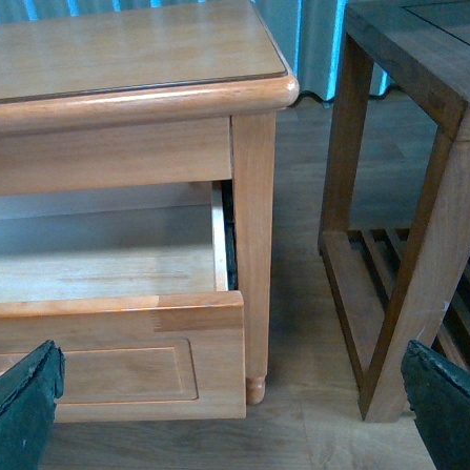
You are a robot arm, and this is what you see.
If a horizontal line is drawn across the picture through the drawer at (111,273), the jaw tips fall below it.
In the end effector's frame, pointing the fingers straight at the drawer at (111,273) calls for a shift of 10 centimeters left and 18 centimeters down.
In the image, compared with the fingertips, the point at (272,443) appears lower.
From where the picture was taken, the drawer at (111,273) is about 47 centimeters away.
